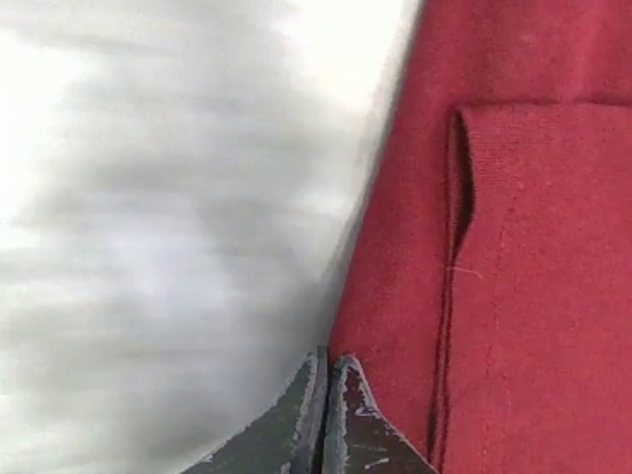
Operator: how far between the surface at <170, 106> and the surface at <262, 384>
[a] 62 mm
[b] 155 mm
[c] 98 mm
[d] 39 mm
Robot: [a]
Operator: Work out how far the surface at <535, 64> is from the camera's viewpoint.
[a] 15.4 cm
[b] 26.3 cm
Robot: [a]
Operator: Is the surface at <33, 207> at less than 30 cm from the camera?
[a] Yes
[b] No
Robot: [a]
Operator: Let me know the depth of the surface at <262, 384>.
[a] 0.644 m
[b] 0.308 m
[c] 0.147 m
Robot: [c]
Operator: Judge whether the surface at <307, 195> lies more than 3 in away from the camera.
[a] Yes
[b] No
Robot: [a]
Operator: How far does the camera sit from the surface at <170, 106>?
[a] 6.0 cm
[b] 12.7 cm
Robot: [b]
